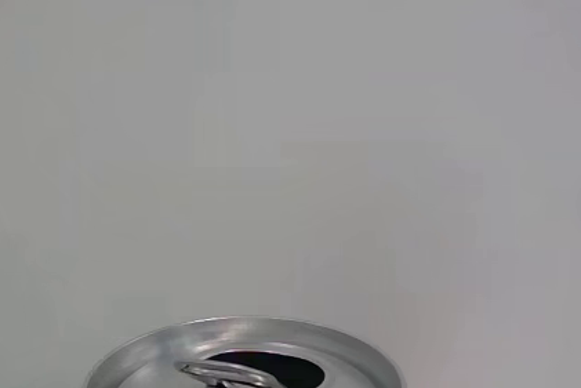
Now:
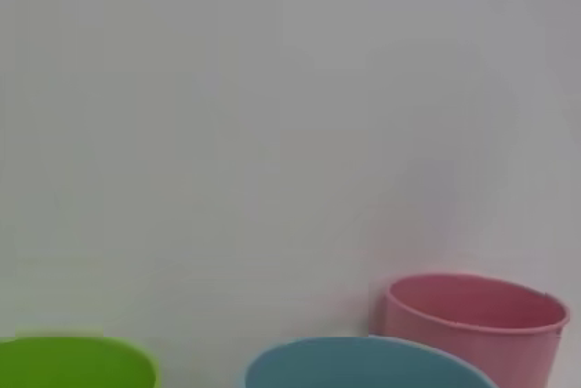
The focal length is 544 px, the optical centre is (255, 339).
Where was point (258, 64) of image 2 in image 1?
[73, 163]
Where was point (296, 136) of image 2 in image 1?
[150, 266]
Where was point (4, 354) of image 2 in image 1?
out of view
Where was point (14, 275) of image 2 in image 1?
out of view
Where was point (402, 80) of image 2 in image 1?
[314, 175]
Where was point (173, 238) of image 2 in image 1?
out of view
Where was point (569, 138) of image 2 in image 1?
[546, 235]
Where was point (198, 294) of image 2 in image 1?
out of view
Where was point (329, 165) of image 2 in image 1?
[209, 302]
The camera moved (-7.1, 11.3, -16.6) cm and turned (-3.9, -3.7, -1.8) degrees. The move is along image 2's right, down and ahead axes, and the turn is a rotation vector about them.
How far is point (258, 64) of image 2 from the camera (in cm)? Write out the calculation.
Same point in image 1: (73, 163)
Lens distortion: small
Without the rotation = (73, 163) rotated by (3.9, 3.7, 1.8) degrees = (113, 120)
Parallax in x = 113 - 258 = -145 px
Pixels from centre = 113 - 255 = -142 px
Depth = (focal length × move right - pixels from centre × move ahead) / parallax = (544 × (-7.1) - (-142) × (-16.6)) / (-145) = (-3862.4 - 2357.2) / (-145) = -6219.6 / (-145) = 42.9 cm
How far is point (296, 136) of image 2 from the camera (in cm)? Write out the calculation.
Same point in image 1: (150, 266)
Lens distortion: small
Without the rotation = (150, 266) rotated by (3.9, 3.7, 1.8) degrees = (188, 226)
Parallax in x = 188 - 296 = -108 px
Pixels from centre = 188 - 255 = -67 px
Depth = (focal length × move right - pixels from centre × move ahead) / parallax = (544 × (-7.1) - (-67) × (-16.6)) / (-108) = (-3862.4 - 1112.2) / (-108) = -4974.6 / (-108) = 46.1 cm
